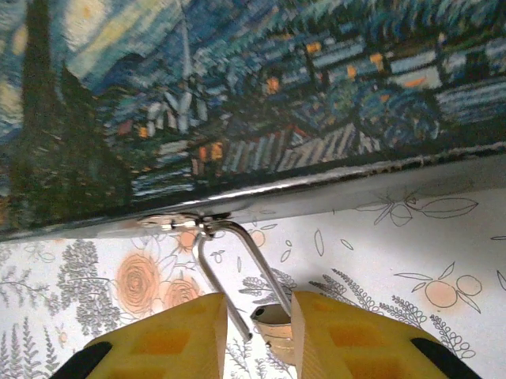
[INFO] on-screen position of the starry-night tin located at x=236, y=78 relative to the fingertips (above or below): Above
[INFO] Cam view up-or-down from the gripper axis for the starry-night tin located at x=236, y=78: Up
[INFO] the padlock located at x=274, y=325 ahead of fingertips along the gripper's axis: 0.030 m
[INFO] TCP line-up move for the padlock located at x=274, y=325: 0.008 m to the right, 0.042 m down
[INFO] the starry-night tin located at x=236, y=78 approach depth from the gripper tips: 0.022 m
